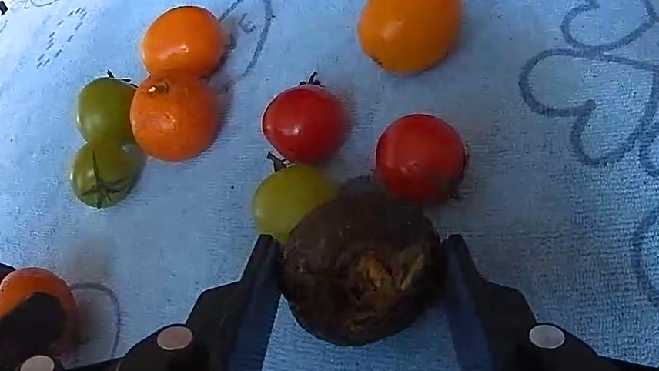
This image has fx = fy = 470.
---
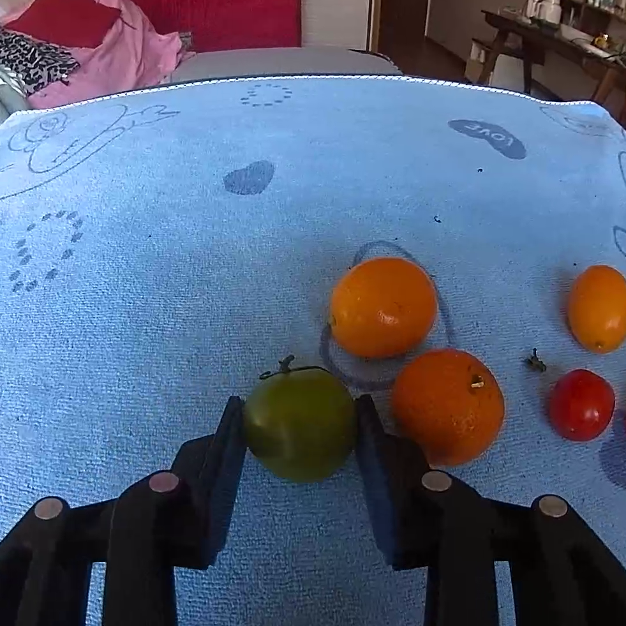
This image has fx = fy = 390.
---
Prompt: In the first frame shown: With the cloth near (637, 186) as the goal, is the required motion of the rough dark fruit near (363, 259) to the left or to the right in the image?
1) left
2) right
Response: 2

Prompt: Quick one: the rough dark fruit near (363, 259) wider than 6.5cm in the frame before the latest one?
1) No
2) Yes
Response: 1

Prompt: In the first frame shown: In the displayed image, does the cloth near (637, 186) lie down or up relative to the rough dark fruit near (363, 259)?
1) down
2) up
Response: 2

